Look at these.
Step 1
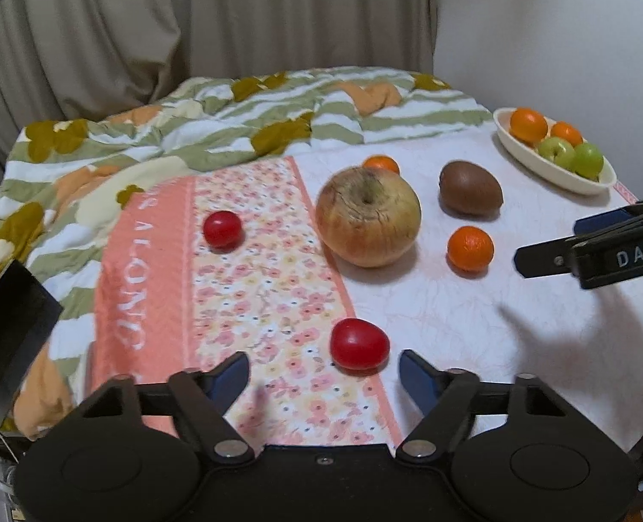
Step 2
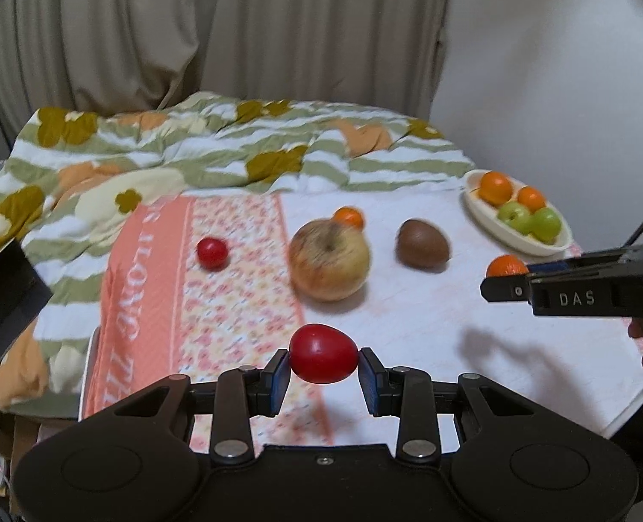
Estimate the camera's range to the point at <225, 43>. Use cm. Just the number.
107.4

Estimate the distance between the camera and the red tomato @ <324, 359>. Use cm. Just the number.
13.6

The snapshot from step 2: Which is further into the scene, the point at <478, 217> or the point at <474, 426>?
point at <478, 217>

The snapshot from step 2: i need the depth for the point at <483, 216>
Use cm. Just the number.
39.0

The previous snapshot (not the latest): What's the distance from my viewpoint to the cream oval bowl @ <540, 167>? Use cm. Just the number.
29.6

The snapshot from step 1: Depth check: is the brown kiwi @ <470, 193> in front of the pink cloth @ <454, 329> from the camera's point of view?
No.

